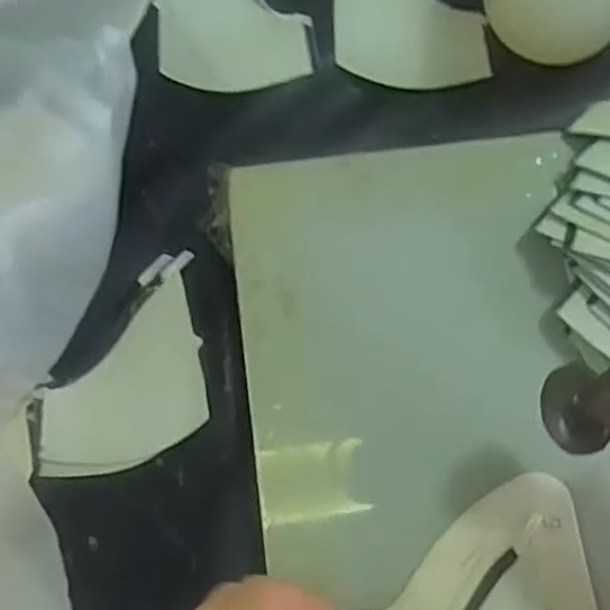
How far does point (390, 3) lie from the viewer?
35.1 cm

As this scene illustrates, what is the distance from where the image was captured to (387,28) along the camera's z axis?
1.150ft

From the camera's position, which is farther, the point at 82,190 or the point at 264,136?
the point at 264,136

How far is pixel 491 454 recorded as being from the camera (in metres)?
0.29

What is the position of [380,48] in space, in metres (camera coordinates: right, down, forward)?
(0.035, -0.112, 0.350)

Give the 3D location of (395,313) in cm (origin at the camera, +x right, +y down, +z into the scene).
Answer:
(3.9, 0.4, 31.4)

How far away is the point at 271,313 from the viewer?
0.32m

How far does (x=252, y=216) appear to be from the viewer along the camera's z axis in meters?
0.32

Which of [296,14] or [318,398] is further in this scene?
[296,14]

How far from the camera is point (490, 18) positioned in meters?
0.35

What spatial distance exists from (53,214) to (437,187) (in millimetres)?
154

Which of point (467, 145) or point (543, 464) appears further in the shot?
point (467, 145)

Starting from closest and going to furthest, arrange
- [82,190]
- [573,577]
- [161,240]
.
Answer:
[573,577]
[82,190]
[161,240]

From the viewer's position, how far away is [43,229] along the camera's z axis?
0.983 ft

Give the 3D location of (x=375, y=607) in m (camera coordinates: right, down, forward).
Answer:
(0.027, 0.118, 0.279)

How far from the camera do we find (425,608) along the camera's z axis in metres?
0.28

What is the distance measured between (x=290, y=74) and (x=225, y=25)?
3.7 centimetres

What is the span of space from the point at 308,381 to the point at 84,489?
10.8 centimetres

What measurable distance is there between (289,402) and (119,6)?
0.629ft

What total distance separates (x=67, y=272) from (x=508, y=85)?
211 millimetres

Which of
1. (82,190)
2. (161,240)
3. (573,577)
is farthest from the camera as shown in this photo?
(161,240)

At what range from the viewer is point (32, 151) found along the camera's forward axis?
0.30 m

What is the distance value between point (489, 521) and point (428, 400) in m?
0.06
